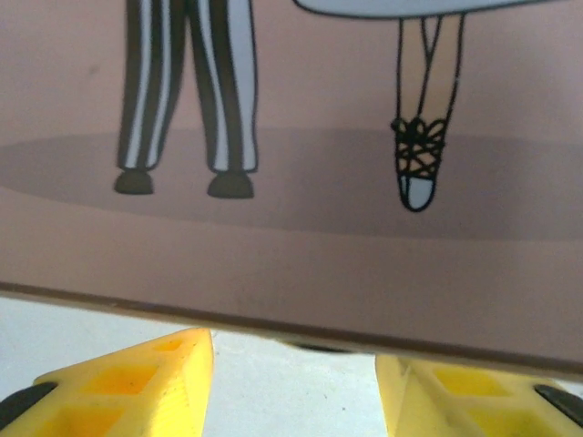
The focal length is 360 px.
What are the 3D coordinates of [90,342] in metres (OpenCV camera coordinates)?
(-0.090, 0.056, 0.160)

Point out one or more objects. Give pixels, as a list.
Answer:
- pink cartoon-printed tin box [301, 265]
- small silvery padlock [313, 347]

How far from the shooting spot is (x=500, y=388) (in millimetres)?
63

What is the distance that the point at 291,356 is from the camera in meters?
0.138

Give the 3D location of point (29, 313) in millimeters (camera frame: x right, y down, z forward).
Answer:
(-123, 45, 167)

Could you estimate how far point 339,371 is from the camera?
134mm

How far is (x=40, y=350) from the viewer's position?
168mm

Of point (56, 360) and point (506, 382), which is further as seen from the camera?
point (56, 360)

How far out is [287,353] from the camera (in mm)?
138

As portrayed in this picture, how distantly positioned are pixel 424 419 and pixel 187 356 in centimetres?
4.8

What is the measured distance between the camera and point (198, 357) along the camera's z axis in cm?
8.2

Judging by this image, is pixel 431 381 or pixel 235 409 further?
pixel 235 409

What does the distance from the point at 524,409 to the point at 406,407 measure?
0.021 meters

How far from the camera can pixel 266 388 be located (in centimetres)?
14.2

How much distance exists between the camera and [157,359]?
7.4 cm

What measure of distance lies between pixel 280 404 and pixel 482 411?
0.101 metres

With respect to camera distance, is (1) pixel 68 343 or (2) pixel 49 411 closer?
(2) pixel 49 411

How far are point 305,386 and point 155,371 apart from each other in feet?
0.270
